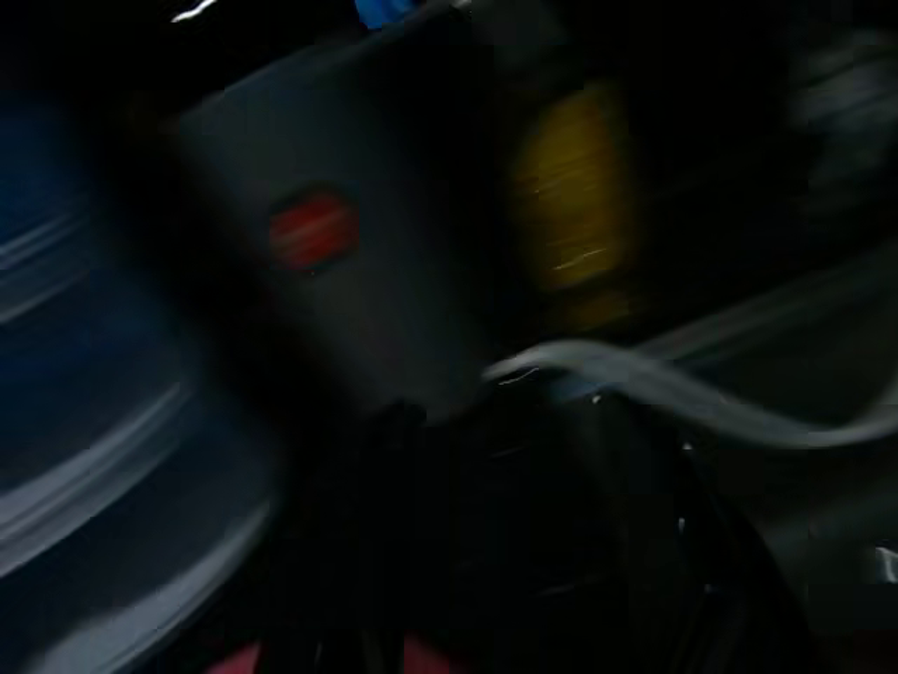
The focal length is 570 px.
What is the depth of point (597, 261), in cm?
41.5
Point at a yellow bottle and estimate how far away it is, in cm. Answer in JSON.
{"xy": [577, 198], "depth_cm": 39.3}
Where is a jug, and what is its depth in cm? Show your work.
Pixel: (350, 239)
Edge pixels: (311, 49), (419, 401)
Apparent size = √((419 - 311)² + (401 - 49)²) = 368 px
Real size ≈ 21.2 cm
Depth = focal length × real size / apparent size = 570 × 21.2 / 368 = 32.8 cm
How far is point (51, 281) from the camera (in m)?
0.28
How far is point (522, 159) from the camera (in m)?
0.38
